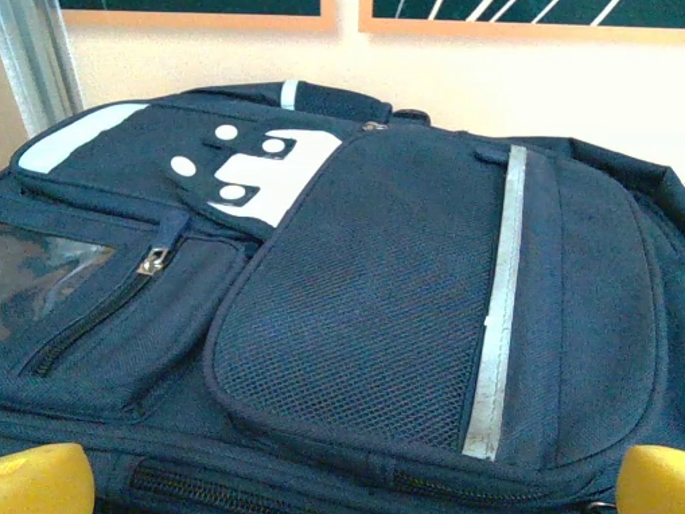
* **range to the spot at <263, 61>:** 0.454 metres
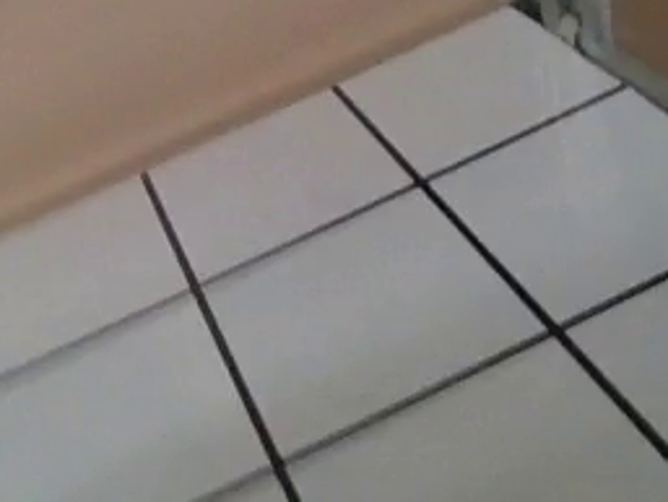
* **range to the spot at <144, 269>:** 0.423 metres
